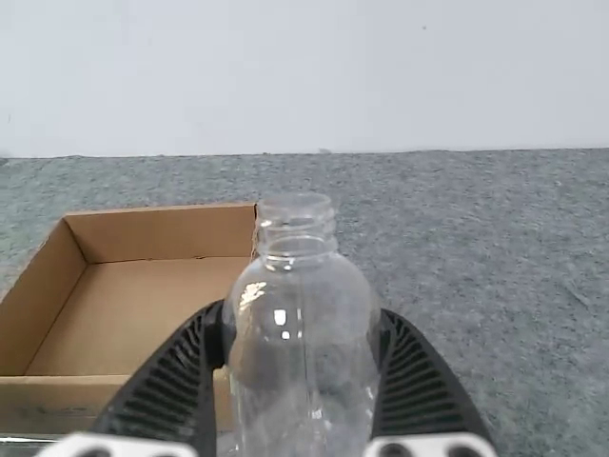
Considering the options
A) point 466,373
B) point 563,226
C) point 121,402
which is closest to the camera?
point 121,402

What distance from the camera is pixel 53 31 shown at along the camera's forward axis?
1.439 feet

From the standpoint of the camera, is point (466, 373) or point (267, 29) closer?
point (466, 373)

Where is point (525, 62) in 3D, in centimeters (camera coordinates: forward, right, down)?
(42.8, 21.1, -16.6)

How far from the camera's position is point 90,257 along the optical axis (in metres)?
0.362

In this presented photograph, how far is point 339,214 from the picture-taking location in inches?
15.74

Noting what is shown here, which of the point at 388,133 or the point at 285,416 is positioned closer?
the point at 285,416

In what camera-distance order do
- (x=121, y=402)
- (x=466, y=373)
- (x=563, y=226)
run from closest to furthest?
(x=121, y=402), (x=466, y=373), (x=563, y=226)

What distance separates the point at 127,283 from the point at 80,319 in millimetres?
43

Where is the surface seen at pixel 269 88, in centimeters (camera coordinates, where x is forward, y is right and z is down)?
(46.0, -4.7, -15.1)

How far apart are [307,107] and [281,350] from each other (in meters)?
0.394

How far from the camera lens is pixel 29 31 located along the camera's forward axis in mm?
440

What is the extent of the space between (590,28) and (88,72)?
0.509 meters

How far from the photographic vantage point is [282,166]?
0.478 m

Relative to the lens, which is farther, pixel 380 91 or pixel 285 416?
pixel 380 91

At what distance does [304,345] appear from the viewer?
10.9 centimetres

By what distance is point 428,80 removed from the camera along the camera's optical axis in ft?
1.457

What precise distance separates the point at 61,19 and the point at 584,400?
54.7cm

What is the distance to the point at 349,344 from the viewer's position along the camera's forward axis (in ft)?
0.366

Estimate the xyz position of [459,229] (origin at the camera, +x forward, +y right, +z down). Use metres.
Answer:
(0.375, 0.127, 0.000)

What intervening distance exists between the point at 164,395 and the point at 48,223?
40.4cm

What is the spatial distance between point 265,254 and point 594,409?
0.238 meters

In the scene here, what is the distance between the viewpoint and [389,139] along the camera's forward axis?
0.483m
